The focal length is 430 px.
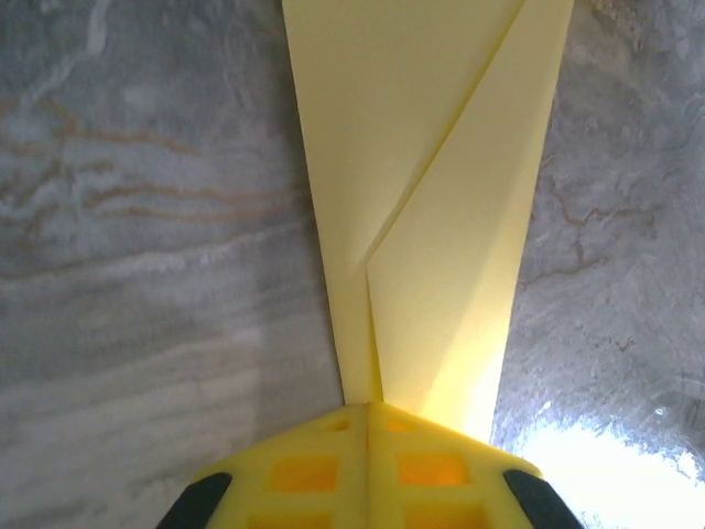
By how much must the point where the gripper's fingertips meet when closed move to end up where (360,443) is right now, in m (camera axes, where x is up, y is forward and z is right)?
(0.005, -0.021, -0.001)

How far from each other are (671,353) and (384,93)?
7.27 inches

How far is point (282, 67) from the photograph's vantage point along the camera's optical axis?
0.078m

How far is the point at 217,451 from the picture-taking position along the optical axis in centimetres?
7.8

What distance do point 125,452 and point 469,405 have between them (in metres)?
0.078

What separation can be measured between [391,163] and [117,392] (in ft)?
0.212

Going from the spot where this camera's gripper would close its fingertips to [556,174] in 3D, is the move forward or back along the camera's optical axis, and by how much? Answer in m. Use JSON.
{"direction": "forward", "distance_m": 0.036}

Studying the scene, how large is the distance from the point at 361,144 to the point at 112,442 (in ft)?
0.223

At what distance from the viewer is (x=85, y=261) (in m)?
0.064

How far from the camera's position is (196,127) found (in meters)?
0.071

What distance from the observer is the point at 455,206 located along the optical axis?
9.7cm

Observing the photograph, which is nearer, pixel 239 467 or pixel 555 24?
pixel 239 467

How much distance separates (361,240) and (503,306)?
46mm

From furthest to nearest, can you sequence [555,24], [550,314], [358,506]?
[550,314]
[555,24]
[358,506]

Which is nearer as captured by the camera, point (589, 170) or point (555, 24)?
point (555, 24)

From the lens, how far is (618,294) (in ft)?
0.517

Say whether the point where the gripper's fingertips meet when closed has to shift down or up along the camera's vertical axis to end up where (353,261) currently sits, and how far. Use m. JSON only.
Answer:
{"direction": "up", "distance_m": 0.036}

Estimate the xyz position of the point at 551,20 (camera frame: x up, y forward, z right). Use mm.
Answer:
(60, 104, 47)

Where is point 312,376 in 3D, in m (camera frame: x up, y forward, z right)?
(-0.023, 0.088, -0.009)

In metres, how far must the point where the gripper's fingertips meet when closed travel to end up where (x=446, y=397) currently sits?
0.023

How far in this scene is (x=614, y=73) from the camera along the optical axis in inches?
5.57

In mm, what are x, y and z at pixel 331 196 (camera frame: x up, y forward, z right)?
(13, 85, -5)

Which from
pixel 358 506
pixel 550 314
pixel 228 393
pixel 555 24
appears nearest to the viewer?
pixel 358 506

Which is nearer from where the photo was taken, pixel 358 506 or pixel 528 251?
pixel 358 506

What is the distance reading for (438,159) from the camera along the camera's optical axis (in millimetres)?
94

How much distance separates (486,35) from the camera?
9.5 centimetres
